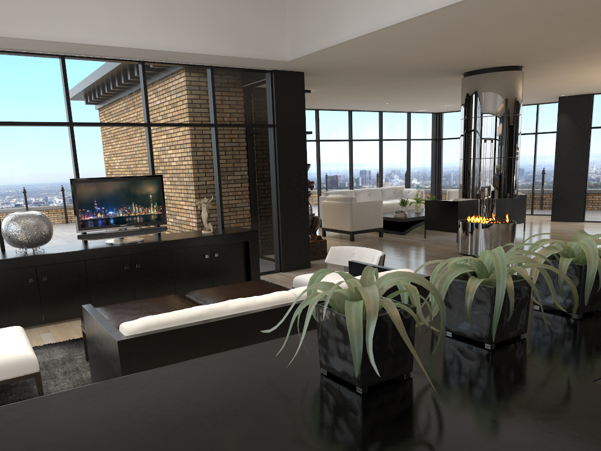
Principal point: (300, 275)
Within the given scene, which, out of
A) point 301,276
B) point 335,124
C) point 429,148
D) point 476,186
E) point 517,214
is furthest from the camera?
point 429,148

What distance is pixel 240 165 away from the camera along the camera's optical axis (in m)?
6.89

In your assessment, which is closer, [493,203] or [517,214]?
[493,203]

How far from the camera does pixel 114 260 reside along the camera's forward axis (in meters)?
5.50

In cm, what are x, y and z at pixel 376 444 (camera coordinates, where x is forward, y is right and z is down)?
(82, 12, 27)

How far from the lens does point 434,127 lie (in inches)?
560

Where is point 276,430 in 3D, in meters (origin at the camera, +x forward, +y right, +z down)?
(0.87, -0.04, 0.26)

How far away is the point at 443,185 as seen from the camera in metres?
14.5

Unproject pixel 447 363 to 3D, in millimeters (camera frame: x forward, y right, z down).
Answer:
(1130, 321, 193)

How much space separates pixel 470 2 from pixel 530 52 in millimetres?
2625

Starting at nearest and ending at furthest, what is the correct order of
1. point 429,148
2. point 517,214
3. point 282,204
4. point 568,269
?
point 568,269 < point 282,204 < point 517,214 < point 429,148

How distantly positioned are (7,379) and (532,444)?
3.17 metres

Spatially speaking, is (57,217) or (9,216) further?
(57,217)

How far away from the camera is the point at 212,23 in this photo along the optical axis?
226 inches

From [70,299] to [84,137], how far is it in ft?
6.07

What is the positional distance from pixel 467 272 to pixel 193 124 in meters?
5.71

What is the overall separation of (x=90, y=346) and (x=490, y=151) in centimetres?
643

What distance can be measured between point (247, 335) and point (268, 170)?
4737 millimetres

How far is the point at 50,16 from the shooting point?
4878 mm

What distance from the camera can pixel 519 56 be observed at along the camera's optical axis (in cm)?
659

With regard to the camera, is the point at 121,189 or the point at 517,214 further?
the point at 517,214

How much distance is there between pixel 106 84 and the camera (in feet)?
19.2

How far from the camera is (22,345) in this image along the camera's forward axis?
3.32 meters
